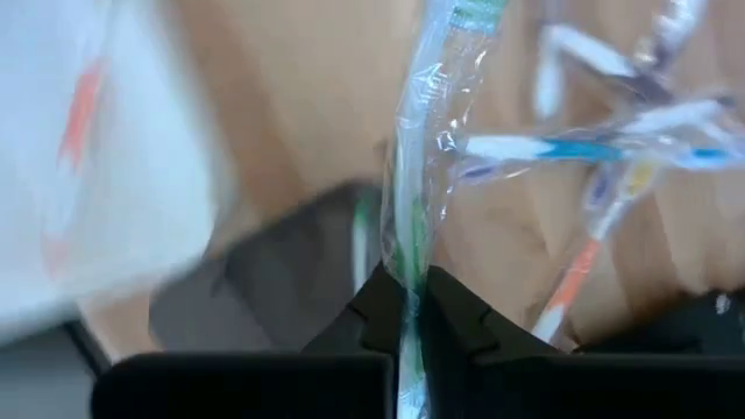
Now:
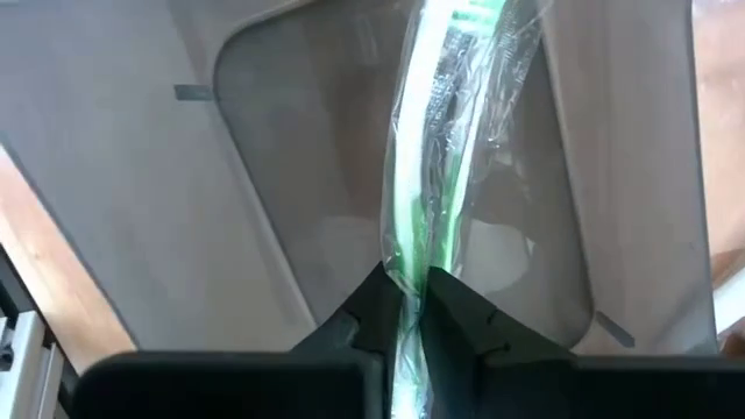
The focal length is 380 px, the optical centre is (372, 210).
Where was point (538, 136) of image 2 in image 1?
hidden
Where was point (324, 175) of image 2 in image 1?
[290, 311]
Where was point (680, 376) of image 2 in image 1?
on the gripper
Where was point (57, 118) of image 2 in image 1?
[142, 309]
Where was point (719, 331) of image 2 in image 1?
hidden
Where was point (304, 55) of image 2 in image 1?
[267, 254]
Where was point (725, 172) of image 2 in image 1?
[514, 264]
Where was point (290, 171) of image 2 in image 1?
[271, 312]
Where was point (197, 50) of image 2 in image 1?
[211, 262]
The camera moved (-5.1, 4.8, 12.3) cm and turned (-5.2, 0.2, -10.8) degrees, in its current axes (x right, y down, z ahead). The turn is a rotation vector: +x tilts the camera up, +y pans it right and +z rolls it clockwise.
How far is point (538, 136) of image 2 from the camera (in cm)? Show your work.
Match in image 1: hidden, so can't triangulate
Estimated depth ≈ 14.8 cm
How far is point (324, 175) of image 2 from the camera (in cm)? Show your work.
Match in image 1: (290, 311)
Lens distortion: small
Corrected for the turn = (290, 311) rotated by (5.2, -0.2, 10.8) degrees = (276, 258)
Disparity in y = 258 - 175 = 83 px
Pixels from centre = 258 - 210 = 48 px
Depth = (focal length × move down - pixels from centre × move ahead) / disparity = (380 × 4.8 - 48 × 12.3) / 83 = (1824 - 590.4) / 83 = 1233.6 / 83 = 14.9 cm
